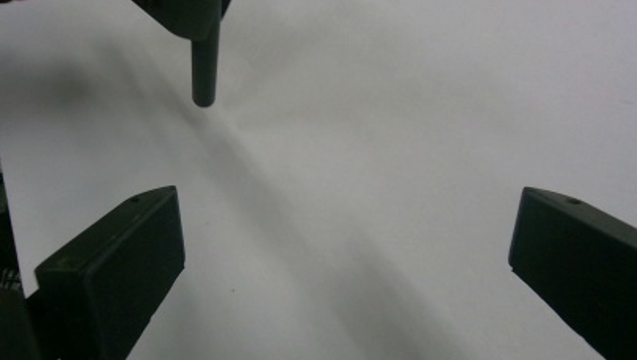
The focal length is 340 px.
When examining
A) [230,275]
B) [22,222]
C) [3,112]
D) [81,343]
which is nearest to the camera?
[81,343]

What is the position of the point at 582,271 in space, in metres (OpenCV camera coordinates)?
(0.057, 0.020, 0.074)

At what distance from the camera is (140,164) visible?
0.641 feet

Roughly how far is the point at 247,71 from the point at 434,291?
0.175m

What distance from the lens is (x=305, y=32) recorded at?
24.4cm

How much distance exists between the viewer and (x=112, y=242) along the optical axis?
63 mm

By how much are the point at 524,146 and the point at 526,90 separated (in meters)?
0.042

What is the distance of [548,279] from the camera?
8.3cm

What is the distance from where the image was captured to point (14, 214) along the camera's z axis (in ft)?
0.604

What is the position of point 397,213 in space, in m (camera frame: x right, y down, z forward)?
(0.038, 0.016, 0.167)

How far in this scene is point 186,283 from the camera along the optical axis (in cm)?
15.7

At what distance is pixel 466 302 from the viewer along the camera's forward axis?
144 mm

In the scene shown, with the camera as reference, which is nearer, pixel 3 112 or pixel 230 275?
pixel 230 275

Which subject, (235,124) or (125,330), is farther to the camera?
(235,124)

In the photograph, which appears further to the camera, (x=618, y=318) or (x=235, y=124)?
(x=235, y=124)

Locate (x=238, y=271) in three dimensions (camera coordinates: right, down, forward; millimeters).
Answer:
(-37, 43, 158)

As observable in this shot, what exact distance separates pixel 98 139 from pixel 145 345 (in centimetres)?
13.1

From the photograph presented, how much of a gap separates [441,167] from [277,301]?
10.5 centimetres

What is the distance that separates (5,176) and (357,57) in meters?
0.227

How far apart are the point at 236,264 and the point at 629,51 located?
26.1 cm

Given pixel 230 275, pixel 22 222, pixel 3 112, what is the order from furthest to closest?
1. pixel 3 112
2. pixel 22 222
3. pixel 230 275

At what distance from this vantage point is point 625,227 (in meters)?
0.071

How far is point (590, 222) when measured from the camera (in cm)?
7.3
